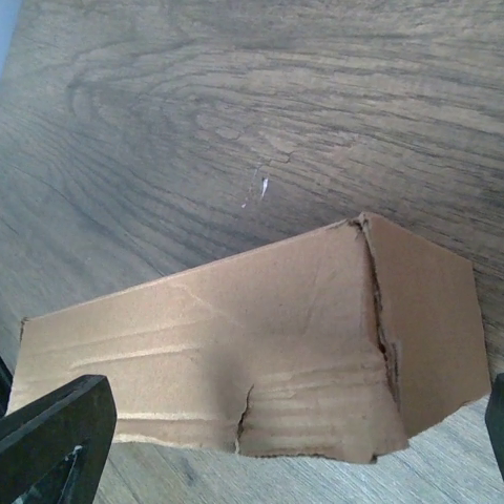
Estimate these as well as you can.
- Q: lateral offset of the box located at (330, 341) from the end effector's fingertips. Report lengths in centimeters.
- 0.6 cm to the right, roughly.
